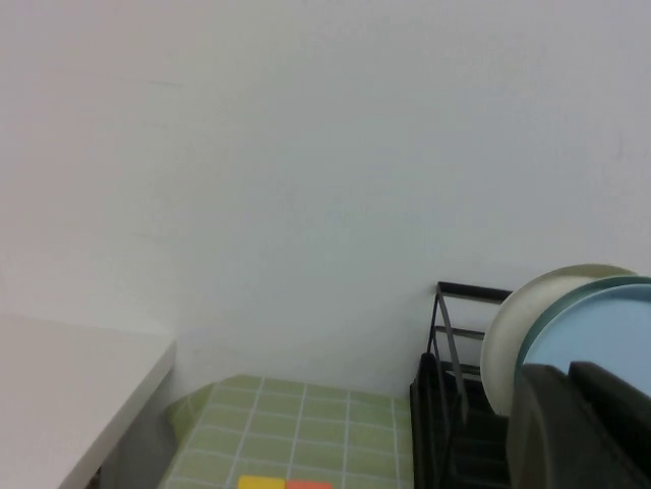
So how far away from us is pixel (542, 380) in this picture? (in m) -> 0.10 m.
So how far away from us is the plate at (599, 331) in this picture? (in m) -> 0.55 m.
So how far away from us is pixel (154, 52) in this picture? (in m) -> 0.65 m.
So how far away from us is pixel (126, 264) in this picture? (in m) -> 0.72 m.
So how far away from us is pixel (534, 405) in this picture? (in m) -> 0.10 m.
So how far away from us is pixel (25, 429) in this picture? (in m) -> 0.54 m.
